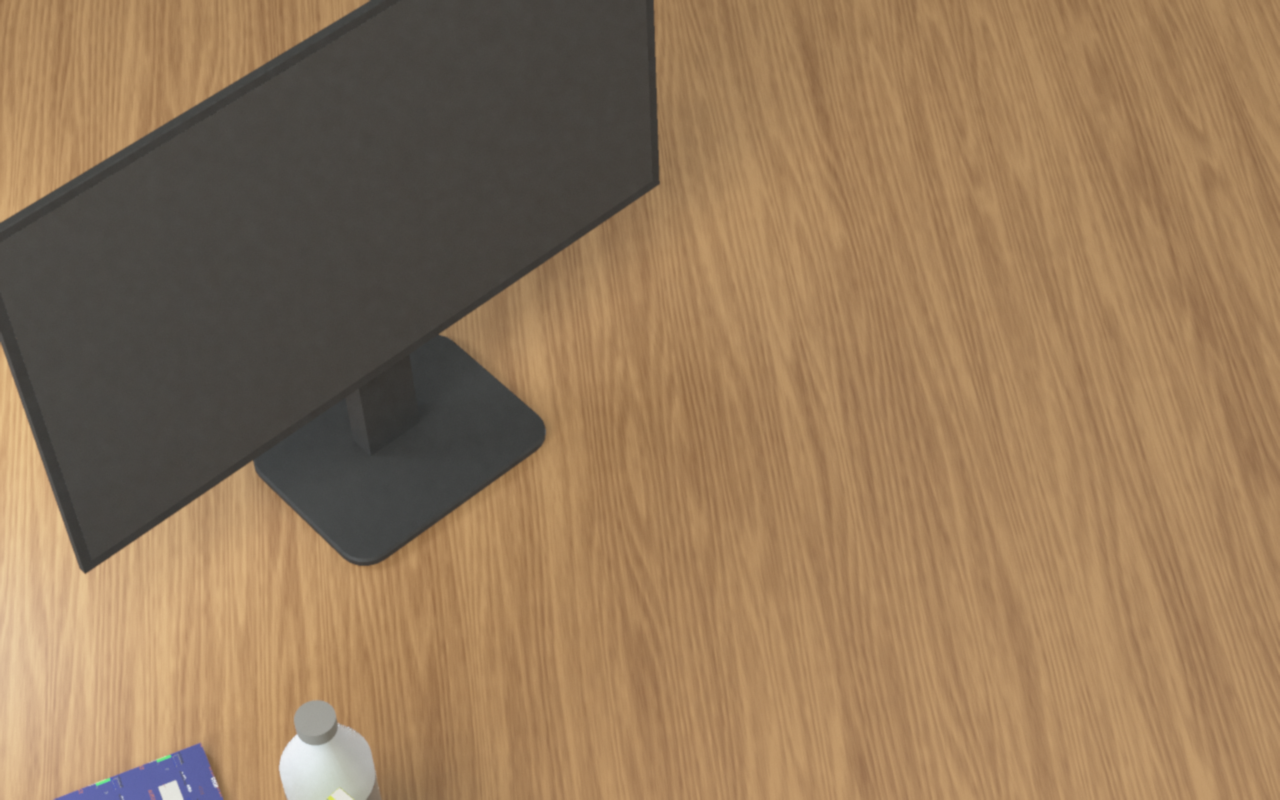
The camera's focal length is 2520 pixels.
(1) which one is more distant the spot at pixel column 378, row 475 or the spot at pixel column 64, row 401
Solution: Farther: the spot at pixel column 378, row 475
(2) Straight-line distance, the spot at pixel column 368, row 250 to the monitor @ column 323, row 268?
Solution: 0.05 metres or so.
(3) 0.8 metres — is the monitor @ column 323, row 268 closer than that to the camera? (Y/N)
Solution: N.
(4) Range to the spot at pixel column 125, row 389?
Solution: The spot at pixel column 125, row 389 sits about 1.90 metres away.
